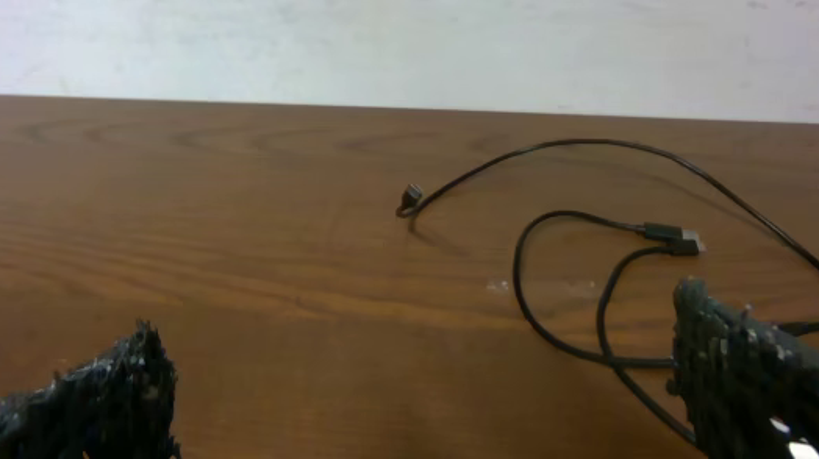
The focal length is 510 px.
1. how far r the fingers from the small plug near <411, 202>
around 35.0 cm
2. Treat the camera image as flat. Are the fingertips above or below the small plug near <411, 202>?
below
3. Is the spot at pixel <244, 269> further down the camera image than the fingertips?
no
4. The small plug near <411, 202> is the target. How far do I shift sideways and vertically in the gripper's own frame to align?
0.5 cm to the right, then 13.4 cm down
